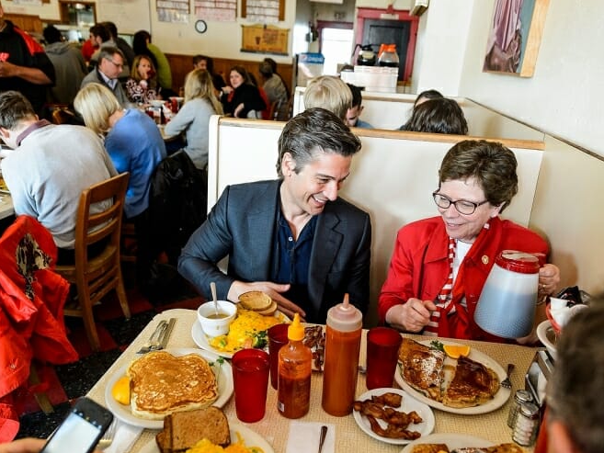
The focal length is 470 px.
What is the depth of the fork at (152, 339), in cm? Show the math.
Edge pixels: (165, 319), (141, 354)
True size ≈ 11.9 cm
Apparent size = √((165 − 141)² + (354 − 319)²) = 42 px
Distance = focal length × true size / apparent size = 470 × 11.9 / 42 = 133.2 cm
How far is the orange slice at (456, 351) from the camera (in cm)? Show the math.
Edge pixels: (443, 350), (470, 350)
True size ≈ 7.0 cm
Apparent size = 470 − 443 = 27 px
Distance = focal length × true size / apparent size = 470 × 7.0 / 27 = 121.9 cm
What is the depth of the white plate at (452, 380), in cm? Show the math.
Edge pixels: (398, 364), (510, 392)
True size ≈ 28.3 cm
Apparent size = √((510 − 398)² + (392 − 364)²) = 115 px
Distance = focal length × true size / apparent size = 470 × 28.3 / 115 = 115.7 cm
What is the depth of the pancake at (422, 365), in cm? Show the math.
Edge pixels: (404, 338), (441, 399)
True size ≈ 18.8 cm
Apparent size = √((441 − 404)² + (399 − 338)²) = 71 px
Distance = focal length × true size / apparent size = 470 × 18.8 / 71 = 124.5 cm
